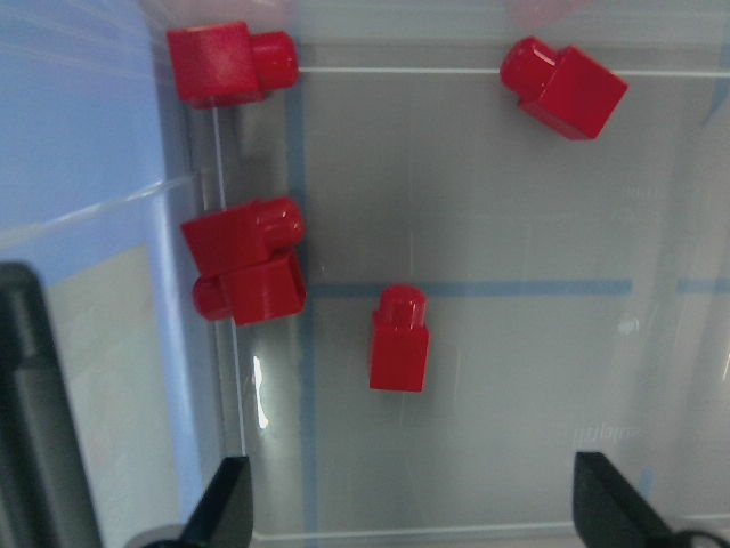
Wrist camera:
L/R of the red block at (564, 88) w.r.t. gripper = Right
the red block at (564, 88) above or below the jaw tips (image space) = Above
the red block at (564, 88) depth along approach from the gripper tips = 0.121 metres
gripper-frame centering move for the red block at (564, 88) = 0.084 metres right; 0.138 metres up
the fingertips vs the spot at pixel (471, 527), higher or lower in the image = Higher
